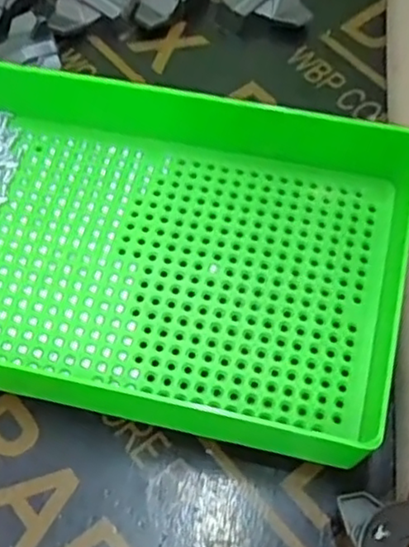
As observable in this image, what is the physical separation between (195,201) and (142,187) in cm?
2.6

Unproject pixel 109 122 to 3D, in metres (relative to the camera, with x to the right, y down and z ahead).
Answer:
(-0.046, -0.070, 0.330)

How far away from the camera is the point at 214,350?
0.27 meters

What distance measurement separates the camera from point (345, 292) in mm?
284

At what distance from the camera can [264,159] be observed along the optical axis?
0.32 metres

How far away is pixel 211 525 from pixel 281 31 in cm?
27.1

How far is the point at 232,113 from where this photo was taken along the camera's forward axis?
30.9cm

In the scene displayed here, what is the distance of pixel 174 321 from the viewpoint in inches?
10.84

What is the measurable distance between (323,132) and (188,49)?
0.388 feet

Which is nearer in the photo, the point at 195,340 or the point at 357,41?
the point at 195,340

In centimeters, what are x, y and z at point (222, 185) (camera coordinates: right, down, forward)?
(0.8, -3.9, 31.7)

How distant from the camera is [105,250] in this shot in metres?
0.29

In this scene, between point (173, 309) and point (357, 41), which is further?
point (357, 41)

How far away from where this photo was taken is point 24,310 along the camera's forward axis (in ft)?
0.91

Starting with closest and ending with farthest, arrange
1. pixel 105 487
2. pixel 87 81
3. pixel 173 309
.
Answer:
pixel 105 487, pixel 173 309, pixel 87 81

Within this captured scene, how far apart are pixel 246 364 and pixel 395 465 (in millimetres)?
72

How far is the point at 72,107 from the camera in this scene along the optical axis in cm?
32.8

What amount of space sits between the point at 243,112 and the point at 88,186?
0.08 meters

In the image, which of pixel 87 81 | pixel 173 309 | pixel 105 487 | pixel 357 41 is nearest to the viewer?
pixel 105 487

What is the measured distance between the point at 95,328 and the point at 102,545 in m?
0.09

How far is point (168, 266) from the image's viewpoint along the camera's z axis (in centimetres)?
28.9

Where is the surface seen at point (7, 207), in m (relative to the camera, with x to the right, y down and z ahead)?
(-0.091, -0.029, 0.305)
